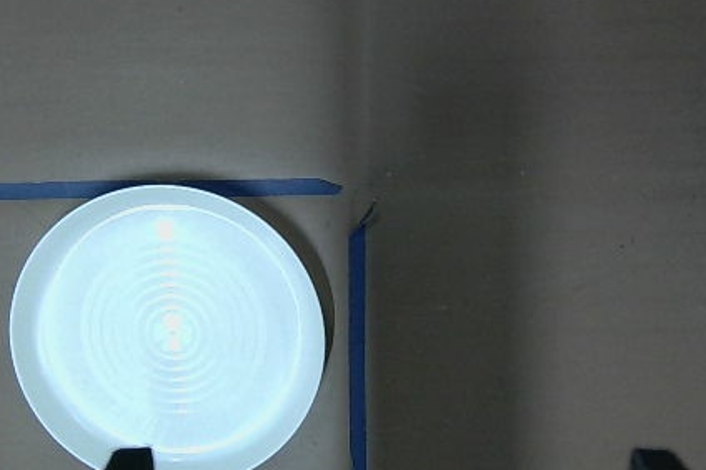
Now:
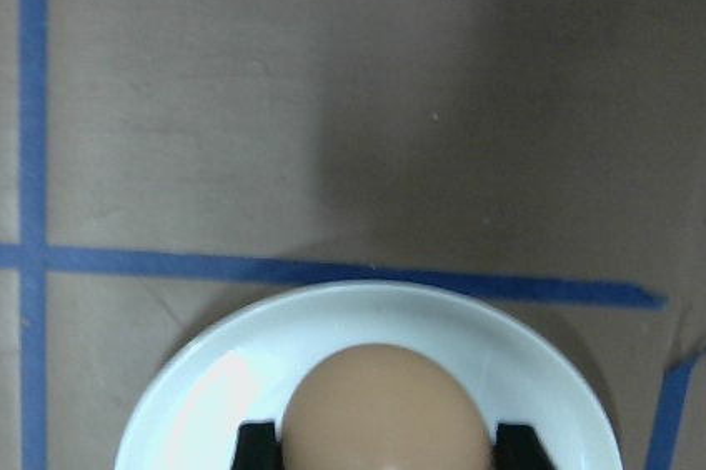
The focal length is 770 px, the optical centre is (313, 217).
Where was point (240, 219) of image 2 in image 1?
[73, 157]
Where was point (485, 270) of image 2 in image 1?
[227, 177]
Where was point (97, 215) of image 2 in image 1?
out of view
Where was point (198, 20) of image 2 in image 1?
[35, 37]
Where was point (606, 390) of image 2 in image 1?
[316, 249]
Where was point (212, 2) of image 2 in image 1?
[42, 25]
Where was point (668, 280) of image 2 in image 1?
[342, 173]
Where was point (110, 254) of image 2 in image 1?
out of view
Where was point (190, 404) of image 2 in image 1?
[52, 276]
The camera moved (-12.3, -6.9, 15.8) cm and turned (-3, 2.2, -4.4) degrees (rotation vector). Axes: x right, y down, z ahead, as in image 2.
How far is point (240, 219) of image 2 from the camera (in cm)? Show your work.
Same point in image 1: (73, 157)
Lens distortion: small
With the camera's turn undone = (73, 157) rotated by (3, -2.2, 4.4) degrees = (46, 95)
Parallax in x = 46 - 240 = -194 px
Pixels from centre = 46 - 313 = -267 px
Depth = (focal length * move right - pixels from centre * move ahead) / parallax = (770 * (-12.3) - (-267) * 15.8) / (-194) = (-9471 - (-4218.6)) / (-194) = -5252.4 / (-194) = 27.1 cm
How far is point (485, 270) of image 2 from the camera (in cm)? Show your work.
Same point in image 1: (227, 177)
Lens distortion: small
With the camera's turn undone = (227, 177) rotated by (3, -2.2, 4.4) degrees = (201, 128)
Parallax in x = 201 - 485 = -284 px
Pixels from centre = 201 - 313 = -112 px
Depth = (focal length * move right - pixels from centre * move ahead) / parallax = (770 * (-12.3) - (-112) * 15.8) / (-284) = (-9471 - (-1769.6)) / (-284) = -7701.4 / (-284) = 27.1 cm
